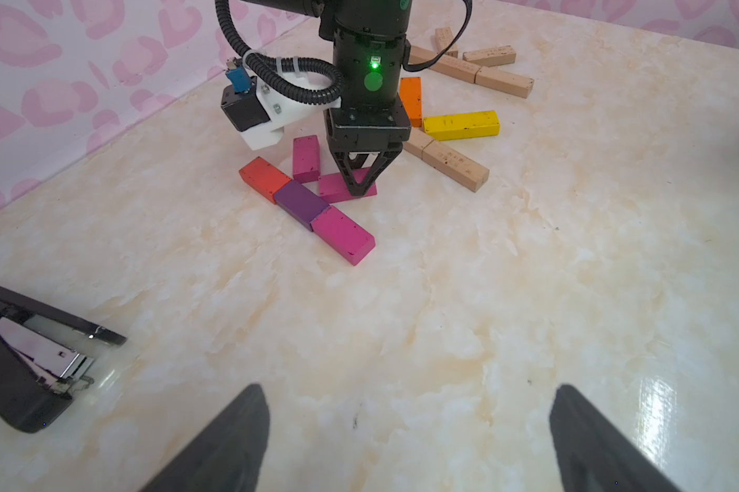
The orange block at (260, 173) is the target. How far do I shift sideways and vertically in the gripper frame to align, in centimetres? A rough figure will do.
16 centimetres left, 6 centimetres down
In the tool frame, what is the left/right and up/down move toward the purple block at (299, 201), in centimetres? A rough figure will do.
11 centimetres left, 8 centimetres down
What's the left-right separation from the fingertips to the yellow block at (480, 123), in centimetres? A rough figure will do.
9 centimetres right
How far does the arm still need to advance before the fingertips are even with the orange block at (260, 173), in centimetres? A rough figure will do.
about 30 centimetres
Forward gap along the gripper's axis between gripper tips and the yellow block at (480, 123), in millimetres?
about 358 millimetres
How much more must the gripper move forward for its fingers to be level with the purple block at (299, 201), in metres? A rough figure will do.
about 0.26 metres
